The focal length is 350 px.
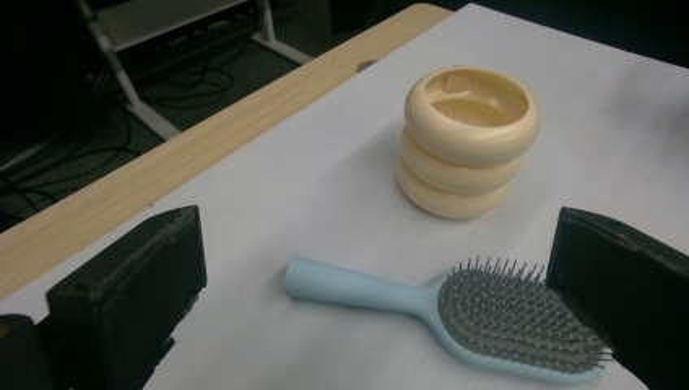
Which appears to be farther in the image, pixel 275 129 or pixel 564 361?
pixel 275 129

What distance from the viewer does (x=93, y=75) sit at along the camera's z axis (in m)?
1.54

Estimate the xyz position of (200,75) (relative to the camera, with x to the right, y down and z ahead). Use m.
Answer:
(-0.703, -0.585, 1.717)

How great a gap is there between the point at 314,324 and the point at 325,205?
110mm

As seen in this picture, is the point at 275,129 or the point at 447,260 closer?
the point at 447,260

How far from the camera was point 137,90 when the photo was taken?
1.64 meters

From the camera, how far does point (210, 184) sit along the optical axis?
346 mm

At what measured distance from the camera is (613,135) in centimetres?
38.9

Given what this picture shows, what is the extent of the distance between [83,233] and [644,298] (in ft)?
1.34

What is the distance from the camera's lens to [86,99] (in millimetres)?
1222

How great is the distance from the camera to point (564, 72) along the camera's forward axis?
46.8 centimetres

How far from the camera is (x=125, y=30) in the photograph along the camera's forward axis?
138.1cm

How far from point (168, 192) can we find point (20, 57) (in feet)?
3.77

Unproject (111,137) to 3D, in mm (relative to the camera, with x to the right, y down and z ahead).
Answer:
(-952, -236, 1430)

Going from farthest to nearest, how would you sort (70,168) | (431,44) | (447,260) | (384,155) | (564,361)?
(70,168) → (431,44) → (384,155) → (447,260) → (564,361)

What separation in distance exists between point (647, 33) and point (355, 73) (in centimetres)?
41.6

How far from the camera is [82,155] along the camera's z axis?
4.478 ft

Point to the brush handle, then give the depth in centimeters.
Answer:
(350, 286), 25.6 centimeters
